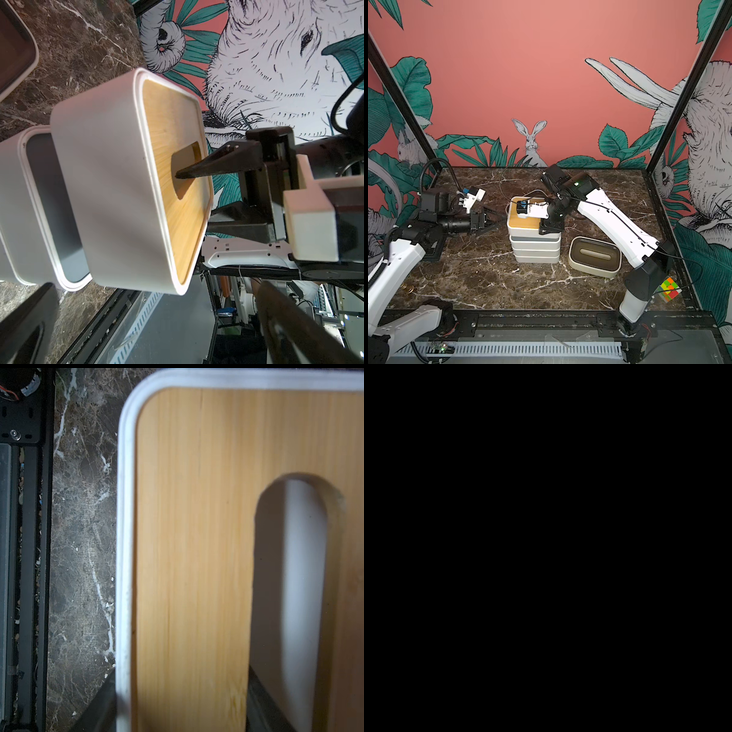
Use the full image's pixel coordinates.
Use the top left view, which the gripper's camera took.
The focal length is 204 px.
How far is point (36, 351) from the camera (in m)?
0.081
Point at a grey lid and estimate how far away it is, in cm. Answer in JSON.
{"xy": [55, 205], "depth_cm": 15.0}
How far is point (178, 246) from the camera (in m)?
0.130
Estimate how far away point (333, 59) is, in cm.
56.6
